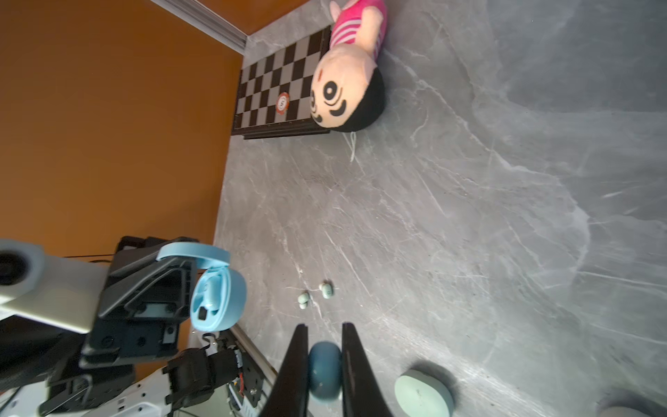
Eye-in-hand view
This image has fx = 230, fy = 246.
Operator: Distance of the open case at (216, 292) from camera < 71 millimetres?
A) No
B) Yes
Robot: A) No
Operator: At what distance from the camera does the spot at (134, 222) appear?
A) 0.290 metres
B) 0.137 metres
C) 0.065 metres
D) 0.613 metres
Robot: D) 0.613 metres
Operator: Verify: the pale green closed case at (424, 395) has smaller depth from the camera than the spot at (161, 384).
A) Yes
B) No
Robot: A) Yes
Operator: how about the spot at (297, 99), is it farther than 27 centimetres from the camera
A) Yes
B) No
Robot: A) Yes
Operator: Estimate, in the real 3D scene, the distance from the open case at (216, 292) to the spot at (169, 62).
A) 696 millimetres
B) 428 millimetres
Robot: A) 696 millimetres
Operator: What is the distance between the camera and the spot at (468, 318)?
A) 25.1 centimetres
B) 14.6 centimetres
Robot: A) 25.1 centimetres
